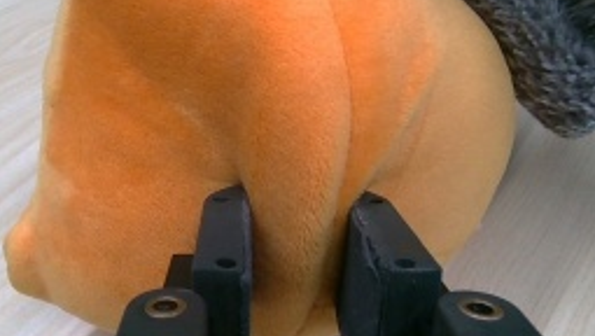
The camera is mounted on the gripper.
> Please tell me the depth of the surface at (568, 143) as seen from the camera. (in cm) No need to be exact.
approx. 23 cm
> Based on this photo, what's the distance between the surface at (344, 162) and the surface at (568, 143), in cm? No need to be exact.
approx. 18 cm
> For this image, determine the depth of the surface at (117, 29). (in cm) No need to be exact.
approx. 9 cm
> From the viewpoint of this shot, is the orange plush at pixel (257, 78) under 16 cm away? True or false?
true
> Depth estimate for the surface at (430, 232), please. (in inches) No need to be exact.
approx. 5 in
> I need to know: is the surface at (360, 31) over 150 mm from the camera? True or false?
false
